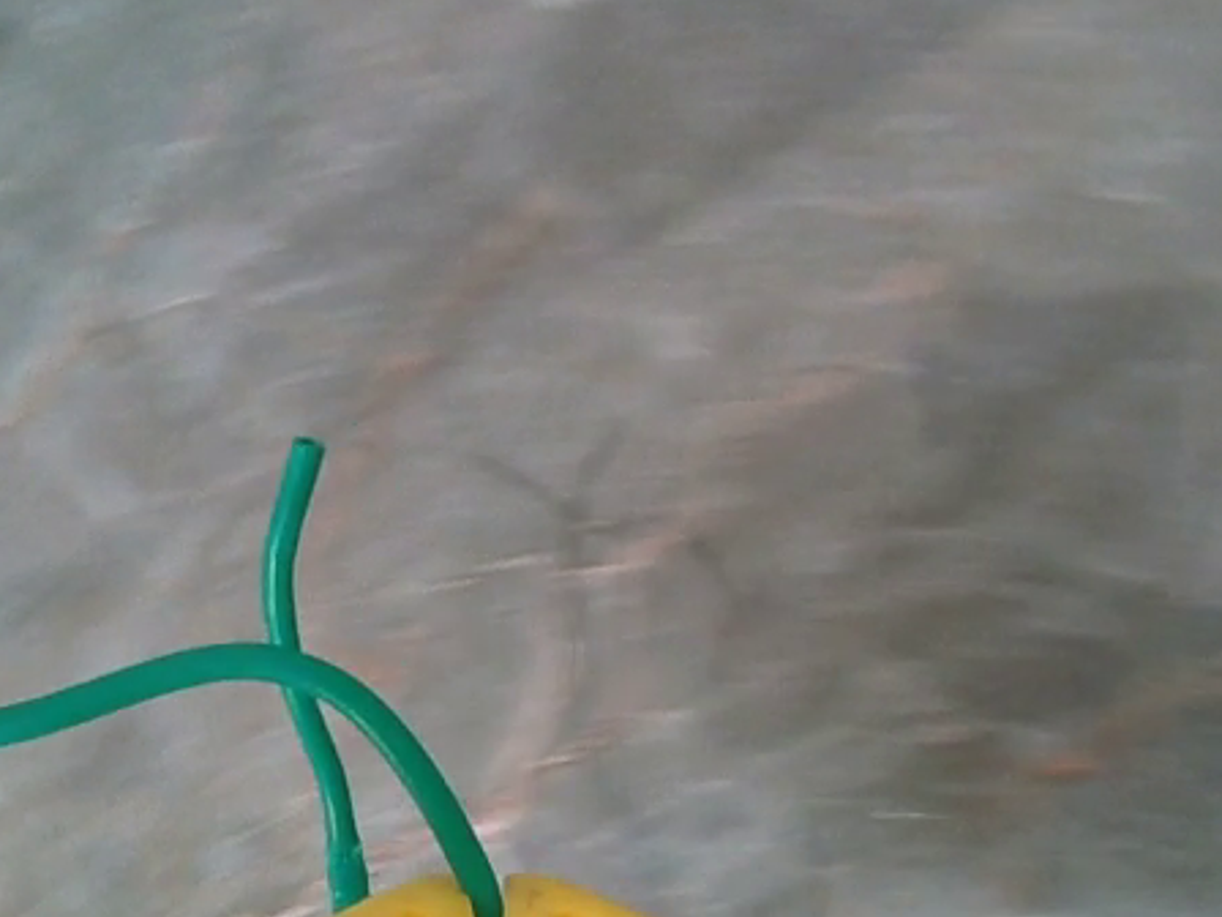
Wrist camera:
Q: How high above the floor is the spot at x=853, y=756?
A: Roughly 0 mm.
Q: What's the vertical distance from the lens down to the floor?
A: Roughly 119 mm.
